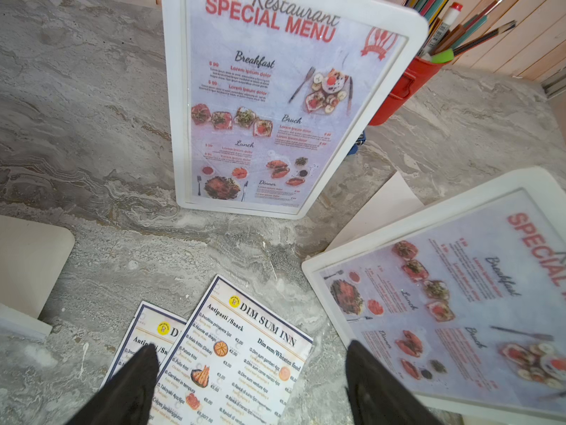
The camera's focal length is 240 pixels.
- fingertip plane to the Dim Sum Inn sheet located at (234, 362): 0.105m.
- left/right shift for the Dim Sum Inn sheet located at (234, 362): 0.018m to the left.
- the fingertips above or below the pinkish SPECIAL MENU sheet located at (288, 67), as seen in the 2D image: Below.
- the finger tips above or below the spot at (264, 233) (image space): Below.
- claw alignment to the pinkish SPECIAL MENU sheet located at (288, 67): 0.026m to the right; 0.101m up.
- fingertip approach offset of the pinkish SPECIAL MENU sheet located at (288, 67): 0.130m.
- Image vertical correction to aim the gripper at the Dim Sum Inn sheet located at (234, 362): Down.
